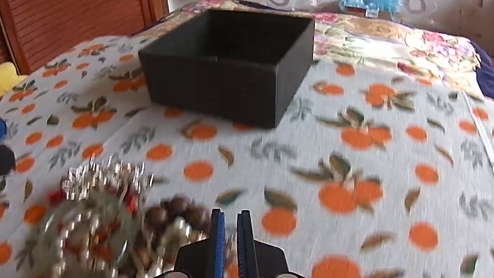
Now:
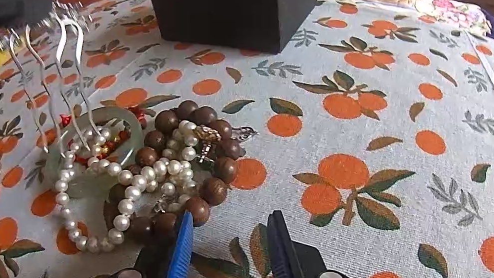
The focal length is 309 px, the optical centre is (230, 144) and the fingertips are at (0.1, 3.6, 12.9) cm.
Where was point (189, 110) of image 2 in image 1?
[181, 209]
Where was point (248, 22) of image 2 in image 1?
[243, 98]
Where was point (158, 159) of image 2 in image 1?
[152, 259]
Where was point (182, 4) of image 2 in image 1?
[174, 72]
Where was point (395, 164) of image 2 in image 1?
[387, 264]
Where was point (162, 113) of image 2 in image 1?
[153, 208]
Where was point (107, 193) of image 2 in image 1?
out of view
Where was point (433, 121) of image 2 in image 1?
[427, 211]
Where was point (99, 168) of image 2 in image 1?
[93, 268]
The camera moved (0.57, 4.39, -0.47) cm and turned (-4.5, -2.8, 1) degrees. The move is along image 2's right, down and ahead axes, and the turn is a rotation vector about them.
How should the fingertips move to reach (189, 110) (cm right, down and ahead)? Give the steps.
Match in image 1: (181, 209)
Lens distortion: small
Without the rotation = (181, 209) rotated by (4.5, 2.8, -1) degrees = (198, 184)
Shift in y = 184 - 110 = 74 px
Pixels from centre = 184 - 144 = 40 px
Depth = (focal length * move down - pixels from centre * move ahead) / shift = (309 * 4.39 - 40 * (-0.47)) / 74 = (1356.51 - (-18.8)) / 74 = 1375.31 / 74 = 18.6 cm
Right of the camera = (x - centre x) * depth / focal length = (189 - 230) * 18.6 / 309 = -2.5 cm
Down from the camera = (y - centre y) * depth / focal length = (110 - 144) * 18.6 / 309 = -2.0 cm
From the fingertips = (right, down, depth) - fingertips = (-2.5, -2.0, 18.6) - (0.1, 3.6, 12.9) = (-2.6, -5.6, 5.7) cm
Between the fingers? no
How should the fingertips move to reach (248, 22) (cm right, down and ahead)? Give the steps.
Match in image 1: (243, 98)
Lens distortion: too large to triangulate
Depth: about 23.7 cm
Right of the camera: about 1.4 cm
Down from the camera: about -9.9 cm
From the fingertips = (right, down, depth) - fingertips = (1.4, -9.9, 23.7) - (0.1, 3.6, 12.9) = (1.3, -13.5, 10.8) cm
Between the fingers? no
